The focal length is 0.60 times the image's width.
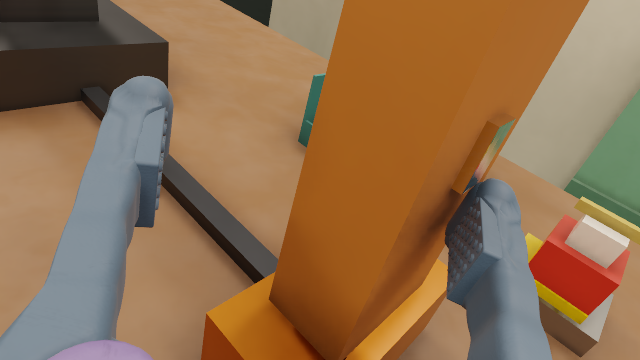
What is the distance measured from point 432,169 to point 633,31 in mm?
2049

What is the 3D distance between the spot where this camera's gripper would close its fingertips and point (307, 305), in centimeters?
5.8

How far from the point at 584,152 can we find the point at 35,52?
2125 mm

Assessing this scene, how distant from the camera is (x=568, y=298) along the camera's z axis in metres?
0.25

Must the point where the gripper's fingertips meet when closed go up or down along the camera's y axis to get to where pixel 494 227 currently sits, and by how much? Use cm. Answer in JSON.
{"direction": "down", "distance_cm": 1.9}

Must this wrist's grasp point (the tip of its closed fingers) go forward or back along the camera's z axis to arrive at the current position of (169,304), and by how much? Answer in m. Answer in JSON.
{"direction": "forward", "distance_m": 0.079}

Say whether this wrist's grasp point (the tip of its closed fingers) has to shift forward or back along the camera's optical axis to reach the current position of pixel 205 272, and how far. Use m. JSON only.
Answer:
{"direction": "forward", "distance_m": 0.102}

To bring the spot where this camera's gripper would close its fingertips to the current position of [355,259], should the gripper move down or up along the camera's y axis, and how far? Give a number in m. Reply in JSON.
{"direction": "down", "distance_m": 0.031}

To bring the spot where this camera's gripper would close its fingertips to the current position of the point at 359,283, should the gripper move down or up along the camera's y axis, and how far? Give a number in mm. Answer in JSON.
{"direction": "down", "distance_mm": 40}

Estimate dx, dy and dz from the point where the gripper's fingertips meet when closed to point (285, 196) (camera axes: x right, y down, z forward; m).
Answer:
(-0.029, 0.019, 0.179)

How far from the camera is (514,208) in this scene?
0.412 feet

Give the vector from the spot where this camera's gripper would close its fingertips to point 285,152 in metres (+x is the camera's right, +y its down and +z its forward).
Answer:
(-0.033, -0.020, 0.232)

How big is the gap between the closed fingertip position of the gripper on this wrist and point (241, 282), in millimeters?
132

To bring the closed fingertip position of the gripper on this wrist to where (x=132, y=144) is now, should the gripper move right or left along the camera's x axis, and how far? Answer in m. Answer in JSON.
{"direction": "left", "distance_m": 0.047}

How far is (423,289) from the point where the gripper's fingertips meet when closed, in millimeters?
102

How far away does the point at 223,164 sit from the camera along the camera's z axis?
330 mm

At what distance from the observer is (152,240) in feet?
0.81

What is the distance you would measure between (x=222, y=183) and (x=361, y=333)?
18.9 centimetres

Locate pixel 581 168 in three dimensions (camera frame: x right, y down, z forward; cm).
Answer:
(117.9, -5.2, 176.6)

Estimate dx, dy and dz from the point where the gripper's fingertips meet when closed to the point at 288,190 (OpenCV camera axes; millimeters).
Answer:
(-27, 14, 186)
